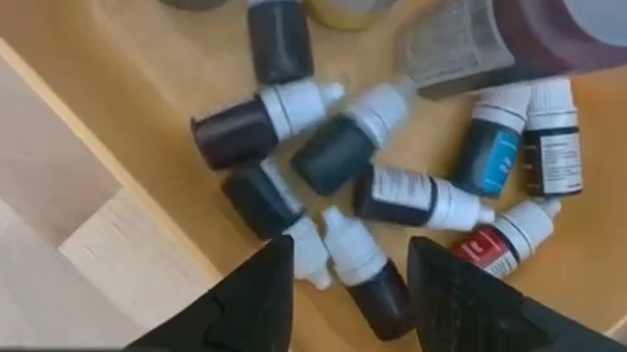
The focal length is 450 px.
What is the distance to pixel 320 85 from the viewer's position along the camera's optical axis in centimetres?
15.8

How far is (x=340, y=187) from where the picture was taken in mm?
148

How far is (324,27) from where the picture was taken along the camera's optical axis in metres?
0.16

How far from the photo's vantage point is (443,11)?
0.12 metres

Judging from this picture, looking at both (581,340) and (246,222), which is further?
(246,222)

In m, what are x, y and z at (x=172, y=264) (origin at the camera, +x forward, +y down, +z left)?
(0.159, 0.031, 0.049)

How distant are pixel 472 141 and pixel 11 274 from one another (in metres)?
0.16

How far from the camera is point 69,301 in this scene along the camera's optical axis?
156mm

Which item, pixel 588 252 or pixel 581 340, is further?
pixel 588 252

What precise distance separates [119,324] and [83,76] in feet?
0.28

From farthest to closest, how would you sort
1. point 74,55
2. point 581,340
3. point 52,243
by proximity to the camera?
point 52,243 > point 74,55 > point 581,340

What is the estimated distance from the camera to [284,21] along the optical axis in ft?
0.47

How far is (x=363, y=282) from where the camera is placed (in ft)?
0.49

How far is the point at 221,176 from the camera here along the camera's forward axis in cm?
15.5

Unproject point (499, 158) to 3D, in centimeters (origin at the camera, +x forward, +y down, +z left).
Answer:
(14.6, -0.6, -6.0)

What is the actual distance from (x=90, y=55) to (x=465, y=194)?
0.424 ft

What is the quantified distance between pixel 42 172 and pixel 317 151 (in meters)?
0.09

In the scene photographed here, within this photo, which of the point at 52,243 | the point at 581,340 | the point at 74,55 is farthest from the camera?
the point at 52,243

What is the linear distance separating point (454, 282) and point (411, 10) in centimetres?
10.9

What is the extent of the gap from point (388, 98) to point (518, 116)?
4.3cm

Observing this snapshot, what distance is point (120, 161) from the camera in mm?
110

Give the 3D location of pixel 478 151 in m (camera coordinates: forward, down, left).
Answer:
(0.147, -0.008, -0.053)
